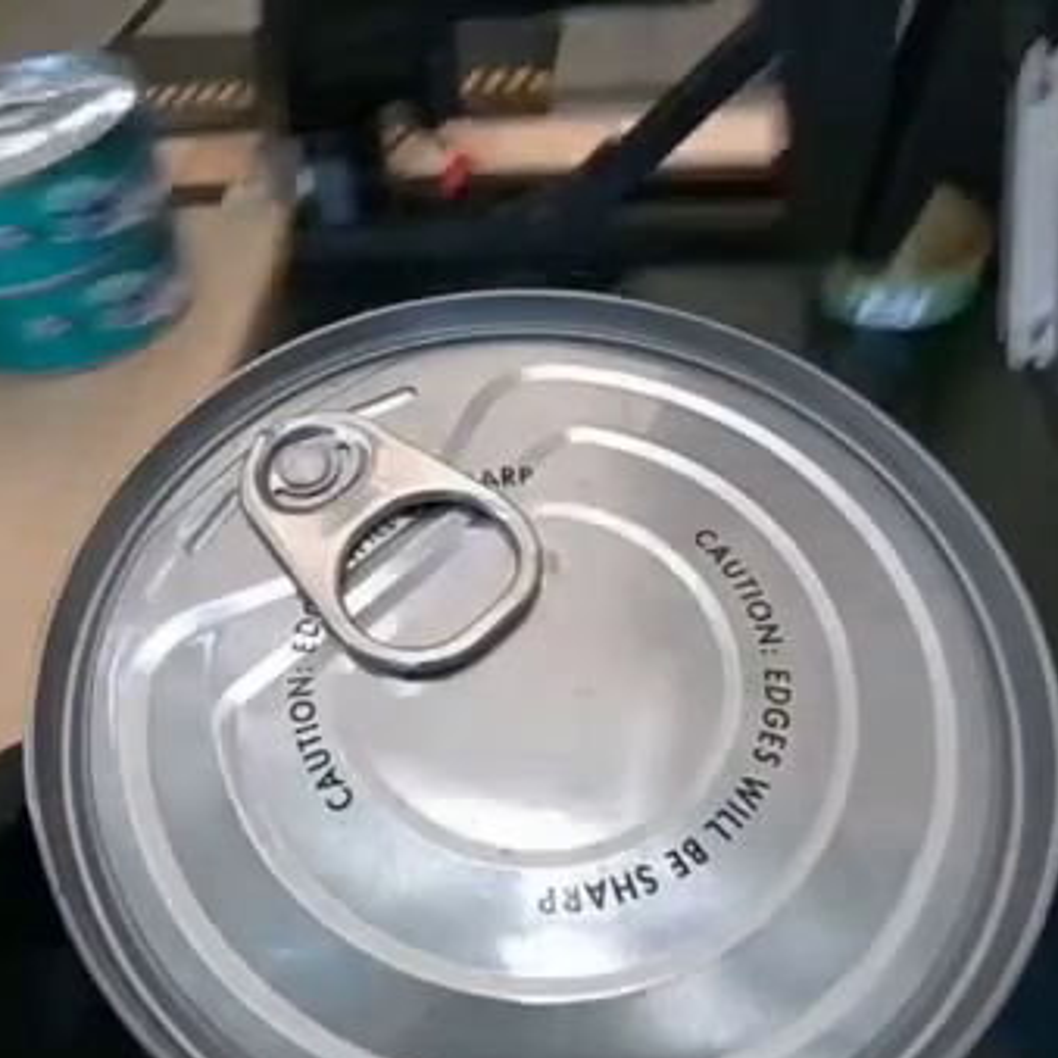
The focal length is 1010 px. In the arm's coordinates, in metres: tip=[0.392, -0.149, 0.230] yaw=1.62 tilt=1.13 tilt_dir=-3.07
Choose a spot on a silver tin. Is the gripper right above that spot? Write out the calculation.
Silver tin: pixel (547, 719)
Going straight down, the gripper lands at: (523, 747)
Offset right in the image ≈ 0.001 m
Offset up in the image ≈ -0.012 m, ignoring height (the point only appears above the landing spot because of the viewpoint)
Image right, in the arm's axes = (cos(yaw), sin(yaw)) = (cos(1.62), sin(1.62)) = (-0.049, 0.999)
Image up, in the arm's axes = (-sin(yaw), cos(yaw)) = (-0.999, -0.049)
Move = offset right × image right + offset up × image up = 0.001 × (-0.049, 0.999) + (-0.012) × (-0.999, -0.049) = (0.012, 0.002) m
New position = tip + move = (0.392, -0.149) + (0.012, 0.002) = (0.404, -0.147) m
Length of the move = √(0.012² + 0.002²) = 0.012 m
Lined up (within 0.02 m)? 0.012 < 0.02, so yes
